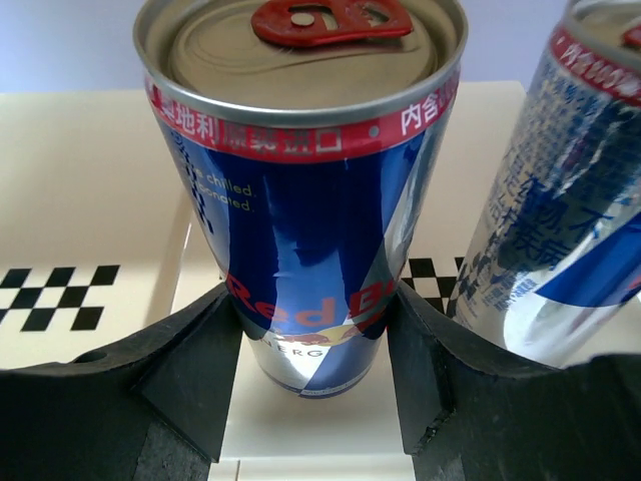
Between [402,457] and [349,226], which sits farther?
[402,457]

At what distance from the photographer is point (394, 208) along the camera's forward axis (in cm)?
6.9

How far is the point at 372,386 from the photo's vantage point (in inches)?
6.42

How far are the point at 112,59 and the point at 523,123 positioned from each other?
0.348 m

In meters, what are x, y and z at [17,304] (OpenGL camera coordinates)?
(-0.153, -0.032, -0.191)

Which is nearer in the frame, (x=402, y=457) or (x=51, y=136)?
(x=402, y=457)

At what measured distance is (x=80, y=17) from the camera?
1.009 feet

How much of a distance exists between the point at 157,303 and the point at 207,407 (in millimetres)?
99

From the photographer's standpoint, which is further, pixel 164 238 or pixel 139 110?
pixel 139 110

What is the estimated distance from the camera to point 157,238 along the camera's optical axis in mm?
213

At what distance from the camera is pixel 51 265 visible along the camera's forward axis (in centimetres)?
20.5

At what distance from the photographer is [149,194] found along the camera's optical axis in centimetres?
23.4

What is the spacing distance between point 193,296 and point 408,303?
118 mm

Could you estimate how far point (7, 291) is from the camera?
19.6cm

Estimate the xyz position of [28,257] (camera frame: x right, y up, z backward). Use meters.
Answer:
(-0.161, -0.010, -0.208)

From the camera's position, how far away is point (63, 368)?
66 millimetres

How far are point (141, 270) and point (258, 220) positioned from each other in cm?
16.1

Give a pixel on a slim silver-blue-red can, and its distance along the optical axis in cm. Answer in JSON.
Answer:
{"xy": [305, 190], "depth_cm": 5.8}
